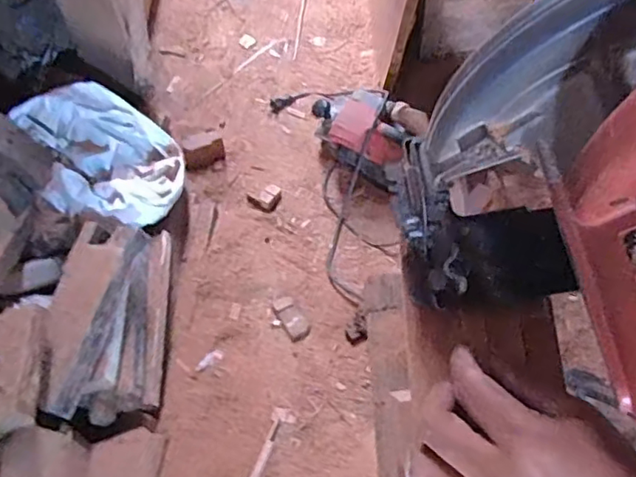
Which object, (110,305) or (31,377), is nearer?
(31,377)

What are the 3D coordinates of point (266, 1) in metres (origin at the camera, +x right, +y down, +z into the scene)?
(-0.157, -0.723, 1.802)

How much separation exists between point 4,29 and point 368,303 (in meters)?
1.403

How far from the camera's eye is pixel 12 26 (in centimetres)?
150.7

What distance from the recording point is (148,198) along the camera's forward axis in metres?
1.276

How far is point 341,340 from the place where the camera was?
1280 millimetres

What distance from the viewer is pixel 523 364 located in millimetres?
358

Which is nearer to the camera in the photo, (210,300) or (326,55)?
(210,300)

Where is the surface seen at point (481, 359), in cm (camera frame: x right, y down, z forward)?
(10.0, 7.5, 35.4)

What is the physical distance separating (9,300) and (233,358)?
16.83 inches

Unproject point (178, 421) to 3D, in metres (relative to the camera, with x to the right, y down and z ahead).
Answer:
(-0.261, 0.343, 1.118)

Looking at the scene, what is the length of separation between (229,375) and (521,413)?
970 mm

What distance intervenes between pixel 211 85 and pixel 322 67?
31.9cm

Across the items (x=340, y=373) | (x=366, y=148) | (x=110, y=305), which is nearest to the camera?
(x=110, y=305)

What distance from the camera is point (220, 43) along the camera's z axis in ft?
5.647

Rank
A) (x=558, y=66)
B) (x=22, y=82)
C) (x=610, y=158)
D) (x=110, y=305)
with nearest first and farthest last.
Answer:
(x=610, y=158)
(x=558, y=66)
(x=110, y=305)
(x=22, y=82)

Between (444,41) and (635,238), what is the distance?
1327 millimetres

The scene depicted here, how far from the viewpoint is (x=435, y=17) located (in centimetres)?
141.3

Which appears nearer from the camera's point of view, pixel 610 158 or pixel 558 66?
pixel 610 158

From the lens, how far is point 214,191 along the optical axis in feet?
4.918

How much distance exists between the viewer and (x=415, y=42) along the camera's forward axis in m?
1.480

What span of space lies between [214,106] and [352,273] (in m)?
0.610

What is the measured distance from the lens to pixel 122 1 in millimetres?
1422
